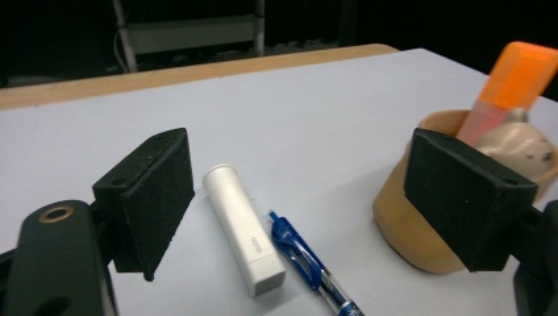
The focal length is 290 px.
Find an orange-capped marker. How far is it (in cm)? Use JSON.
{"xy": [524, 70], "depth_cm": 15.5}
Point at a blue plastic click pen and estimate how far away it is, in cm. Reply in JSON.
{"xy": [291, 245], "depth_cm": 17.7}
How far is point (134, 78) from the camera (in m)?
0.389
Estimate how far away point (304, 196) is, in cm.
22.2
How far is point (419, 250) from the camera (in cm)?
16.8
